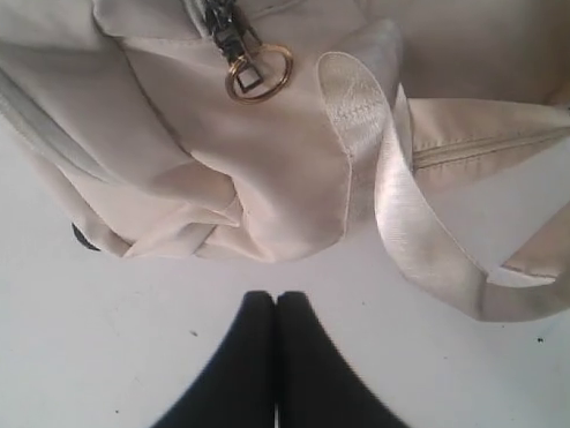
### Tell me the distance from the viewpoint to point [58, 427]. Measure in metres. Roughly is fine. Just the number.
0.34

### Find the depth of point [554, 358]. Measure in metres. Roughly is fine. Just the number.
0.36

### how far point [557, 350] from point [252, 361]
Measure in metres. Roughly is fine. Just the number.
0.32

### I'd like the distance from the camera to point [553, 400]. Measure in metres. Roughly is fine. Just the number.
0.35

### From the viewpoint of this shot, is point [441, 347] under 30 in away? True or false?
True.

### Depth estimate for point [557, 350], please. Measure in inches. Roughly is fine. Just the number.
14

